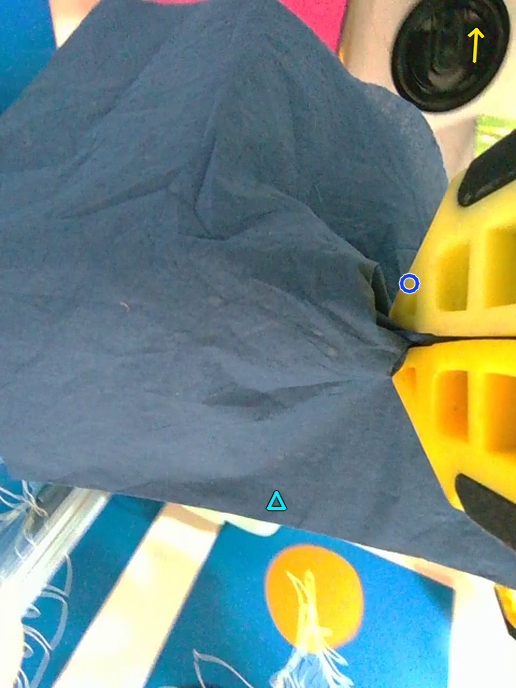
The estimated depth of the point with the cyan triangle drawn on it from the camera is five inches.
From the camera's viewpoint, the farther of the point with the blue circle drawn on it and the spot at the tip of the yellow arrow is the spot at the tip of the yellow arrow.
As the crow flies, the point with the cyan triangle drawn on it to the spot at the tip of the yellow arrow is sixteen inches.
